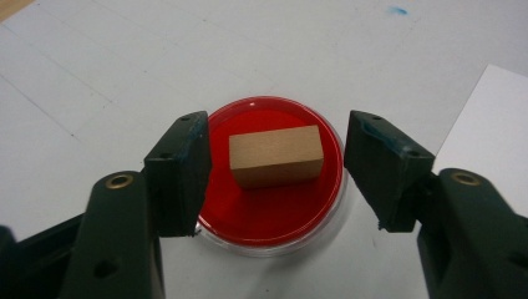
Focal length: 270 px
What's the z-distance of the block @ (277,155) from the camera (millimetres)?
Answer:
About 102 mm
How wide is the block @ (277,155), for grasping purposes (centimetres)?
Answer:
About 3.6 cm
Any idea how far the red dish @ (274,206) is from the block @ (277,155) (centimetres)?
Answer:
About 2.7 cm
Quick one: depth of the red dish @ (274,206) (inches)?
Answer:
About 4.6 in
